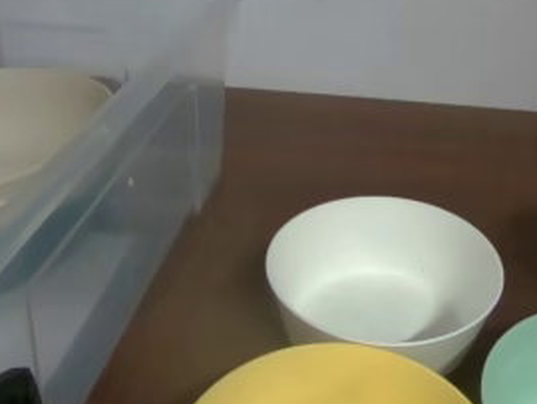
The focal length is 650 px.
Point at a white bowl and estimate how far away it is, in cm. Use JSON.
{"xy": [384, 269], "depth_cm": 38.0}
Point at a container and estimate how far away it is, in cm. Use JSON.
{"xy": [26, 309], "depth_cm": 21.6}
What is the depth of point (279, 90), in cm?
62.8
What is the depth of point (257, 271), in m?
0.389
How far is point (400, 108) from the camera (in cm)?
60.8
